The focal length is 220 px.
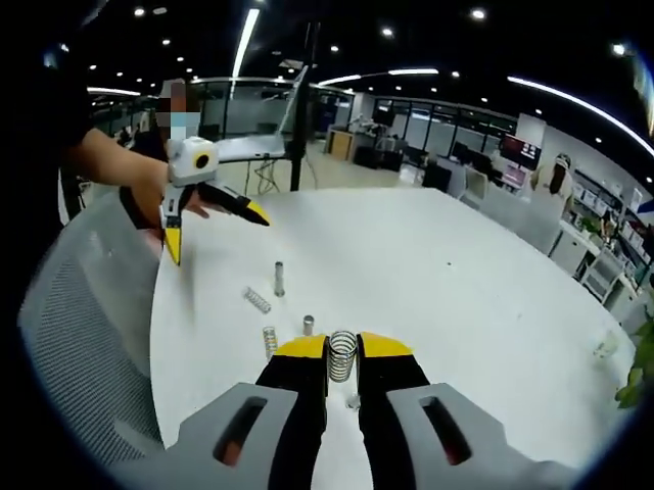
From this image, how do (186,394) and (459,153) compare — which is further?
(459,153)

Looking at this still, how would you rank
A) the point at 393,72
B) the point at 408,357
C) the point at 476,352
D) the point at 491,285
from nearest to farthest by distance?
1. the point at 408,357
2. the point at 476,352
3. the point at 491,285
4. the point at 393,72

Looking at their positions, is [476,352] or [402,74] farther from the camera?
[402,74]

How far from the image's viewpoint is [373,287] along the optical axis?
1.193 ft

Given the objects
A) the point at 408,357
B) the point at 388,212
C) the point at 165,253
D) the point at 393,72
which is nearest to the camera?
the point at 408,357

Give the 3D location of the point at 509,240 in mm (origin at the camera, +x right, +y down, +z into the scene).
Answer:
(704, -8, 674)

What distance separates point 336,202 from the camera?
678 mm

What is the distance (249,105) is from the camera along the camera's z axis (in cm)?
414.7

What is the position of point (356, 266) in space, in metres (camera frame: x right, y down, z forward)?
(0.038, 0.046, 0.407)

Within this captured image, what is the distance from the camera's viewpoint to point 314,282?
0.355 meters

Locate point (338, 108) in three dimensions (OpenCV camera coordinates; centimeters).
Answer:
(7.6, -363.2, 509.4)

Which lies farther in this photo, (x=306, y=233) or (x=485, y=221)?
(x=485, y=221)

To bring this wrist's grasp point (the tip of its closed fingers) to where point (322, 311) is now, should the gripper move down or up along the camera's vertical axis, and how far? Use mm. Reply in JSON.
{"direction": "down", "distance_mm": 39}

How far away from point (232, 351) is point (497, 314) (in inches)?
17.94

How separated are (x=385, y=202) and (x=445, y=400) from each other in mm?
746

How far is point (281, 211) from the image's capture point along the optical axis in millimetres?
569

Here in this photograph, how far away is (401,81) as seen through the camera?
4.366 metres

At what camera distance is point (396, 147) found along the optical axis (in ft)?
16.046

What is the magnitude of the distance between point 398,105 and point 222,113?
4.629 m

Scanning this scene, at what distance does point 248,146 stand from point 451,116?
5672 mm

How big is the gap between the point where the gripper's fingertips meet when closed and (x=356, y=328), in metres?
0.171

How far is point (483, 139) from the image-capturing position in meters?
3.853

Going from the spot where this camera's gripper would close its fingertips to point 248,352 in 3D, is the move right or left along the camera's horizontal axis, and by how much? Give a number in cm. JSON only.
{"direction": "left", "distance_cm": 11.0}

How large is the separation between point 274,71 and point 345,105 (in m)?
2.167

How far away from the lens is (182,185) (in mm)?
250

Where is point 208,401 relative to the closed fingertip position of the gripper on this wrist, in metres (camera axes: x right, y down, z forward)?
(-0.140, 0.110, 0.029)

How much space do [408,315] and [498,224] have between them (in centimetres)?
86.1
